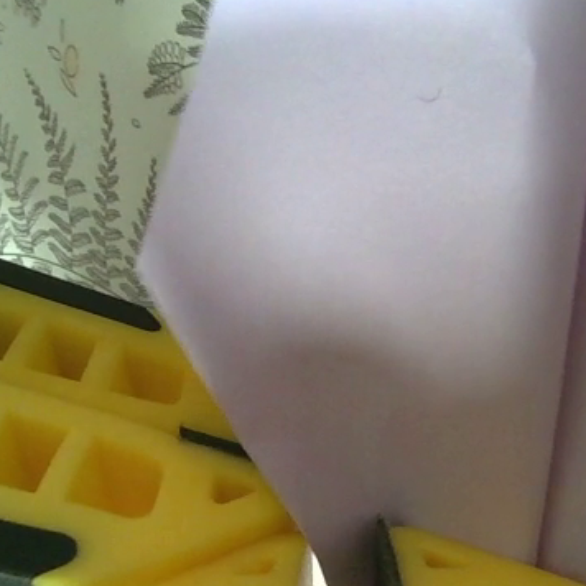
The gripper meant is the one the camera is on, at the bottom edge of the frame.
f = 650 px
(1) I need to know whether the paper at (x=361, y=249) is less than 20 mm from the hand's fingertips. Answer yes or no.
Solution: no
